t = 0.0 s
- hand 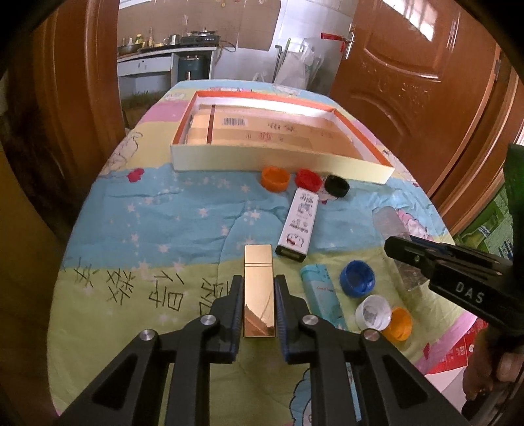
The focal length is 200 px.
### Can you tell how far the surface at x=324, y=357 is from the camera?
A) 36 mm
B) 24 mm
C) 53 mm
C

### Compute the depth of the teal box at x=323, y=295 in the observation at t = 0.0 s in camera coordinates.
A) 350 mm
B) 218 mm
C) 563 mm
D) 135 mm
D

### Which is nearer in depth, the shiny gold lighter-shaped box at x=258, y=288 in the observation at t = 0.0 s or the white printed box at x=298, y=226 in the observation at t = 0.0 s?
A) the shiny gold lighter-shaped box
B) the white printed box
A

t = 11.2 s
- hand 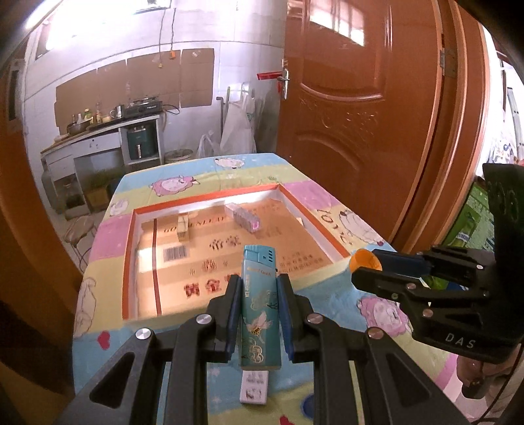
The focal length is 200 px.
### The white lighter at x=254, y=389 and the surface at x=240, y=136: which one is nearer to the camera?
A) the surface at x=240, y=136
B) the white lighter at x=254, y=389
B

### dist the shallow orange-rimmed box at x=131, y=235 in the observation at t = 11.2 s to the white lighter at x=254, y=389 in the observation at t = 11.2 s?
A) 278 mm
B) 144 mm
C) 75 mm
A

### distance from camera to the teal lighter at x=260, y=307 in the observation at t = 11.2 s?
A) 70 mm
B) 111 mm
B

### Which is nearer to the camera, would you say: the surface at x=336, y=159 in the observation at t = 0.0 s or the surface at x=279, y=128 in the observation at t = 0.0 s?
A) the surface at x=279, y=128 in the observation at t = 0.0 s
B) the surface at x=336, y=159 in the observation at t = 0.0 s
B

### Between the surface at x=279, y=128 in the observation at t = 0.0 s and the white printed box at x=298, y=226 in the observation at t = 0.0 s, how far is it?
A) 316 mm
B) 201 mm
B

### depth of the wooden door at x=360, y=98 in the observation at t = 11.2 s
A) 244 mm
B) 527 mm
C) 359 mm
B

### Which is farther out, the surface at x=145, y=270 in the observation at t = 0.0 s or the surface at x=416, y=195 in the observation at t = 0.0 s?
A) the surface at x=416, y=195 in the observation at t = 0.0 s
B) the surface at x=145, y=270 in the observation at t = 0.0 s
A

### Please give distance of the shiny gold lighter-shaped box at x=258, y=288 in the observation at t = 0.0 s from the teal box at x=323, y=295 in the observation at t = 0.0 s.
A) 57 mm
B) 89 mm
A

